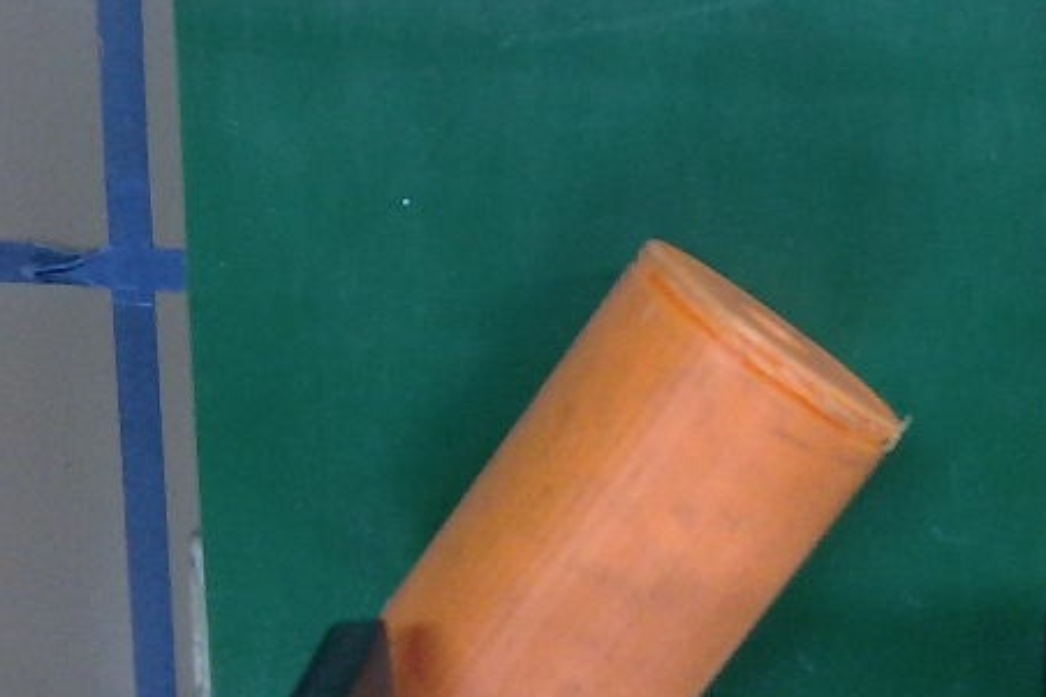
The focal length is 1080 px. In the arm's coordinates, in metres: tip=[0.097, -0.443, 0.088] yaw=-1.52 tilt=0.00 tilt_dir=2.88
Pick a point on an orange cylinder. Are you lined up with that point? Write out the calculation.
Orange cylinder: at (697, 443)
Going straight down, the gripper lands at: (710, 640)
Error right in the picture ≈ -0.002 m
Error up in the picture ≈ 0.036 m
Picture right, in the arm's axes = (cos(yaw), sin(yaw)) = (cos(-1.52), sin(-1.52)) = (0.051, -0.999)
Picture up, in the arm's axes = (-sin(yaw), cos(yaw)) = (0.999, 0.051)
Move = error right * picture right + error up * picture up = -0.002 * (0.051, -0.999) + 0.036 * (0.999, 0.051) = (0.036, 0.004) m
Goal = tip + move = (0.097, -0.443) + (0.036, 0.004) = (0.133, -0.439) m
Length of the move = sqrt(0.036^2 + 0.004^2) = 0.036 m
Lined up (within 0.02 m)? 0.036 >= 0.02, so no
